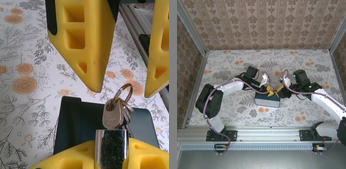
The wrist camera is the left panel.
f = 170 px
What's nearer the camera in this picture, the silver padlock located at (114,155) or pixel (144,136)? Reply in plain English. Between the silver padlock located at (114,155) and pixel (144,136), the one closer to the camera is the silver padlock located at (114,155).
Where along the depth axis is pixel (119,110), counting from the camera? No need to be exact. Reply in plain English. Measured from the camera, pixel (119,110) is 9 cm away.
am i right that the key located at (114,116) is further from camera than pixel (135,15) No
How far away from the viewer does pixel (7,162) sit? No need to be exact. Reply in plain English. The estimated depth of pixel (7,162) from the camera is 21 cm.
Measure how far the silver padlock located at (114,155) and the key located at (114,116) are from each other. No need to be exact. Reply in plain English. The actual distance between the silver padlock located at (114,155) and the key located at (114,116) is close to 2 cm.
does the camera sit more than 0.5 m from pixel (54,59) No
